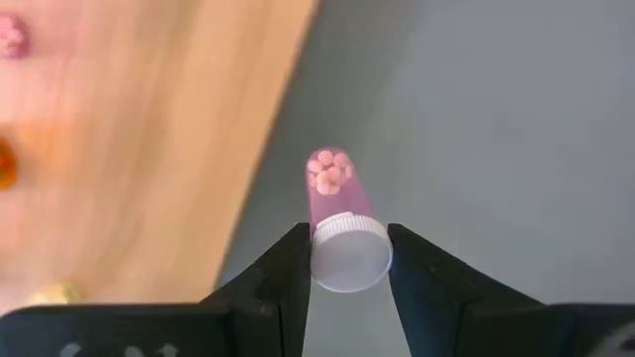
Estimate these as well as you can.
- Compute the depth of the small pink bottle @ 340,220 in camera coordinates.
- 0.097 m.
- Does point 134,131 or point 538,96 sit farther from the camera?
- Point 538,96.
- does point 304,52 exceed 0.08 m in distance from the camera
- Yes.
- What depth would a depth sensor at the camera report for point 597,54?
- 0.196 m.
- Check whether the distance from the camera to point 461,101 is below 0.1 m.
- No.
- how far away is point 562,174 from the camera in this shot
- 0.221 m.
